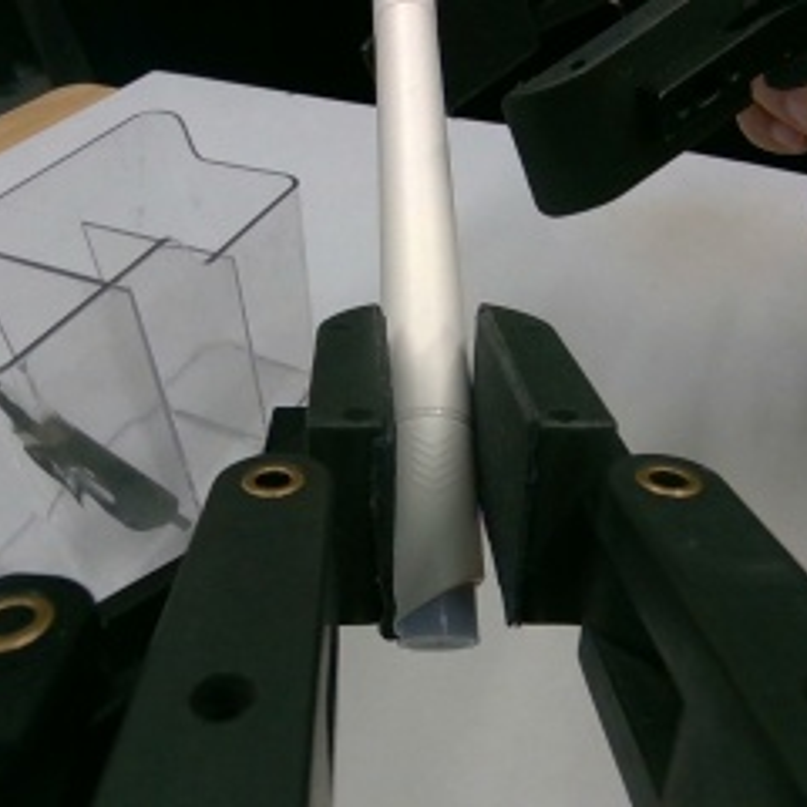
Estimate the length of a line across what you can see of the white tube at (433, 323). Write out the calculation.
Actual size ≈ 1.0 cm
Edges: (388, 325), (462, 322)
Size in the image = √((462 − 388)² + (325 − 322)²) = 74 px
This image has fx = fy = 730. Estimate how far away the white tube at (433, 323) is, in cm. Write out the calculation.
Distance = focal length × actual size ÷ size in the image = 730 × 1.0 ÷ 74 = 9.9 cm
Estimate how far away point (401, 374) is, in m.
0.10
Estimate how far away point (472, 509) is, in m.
0.09
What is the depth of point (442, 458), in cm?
9.2
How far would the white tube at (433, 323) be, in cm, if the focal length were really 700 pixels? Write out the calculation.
Distance = focal length × actual size ÷ size in the image = 700 × 1.0 ÷ 74 = 9.5 cm
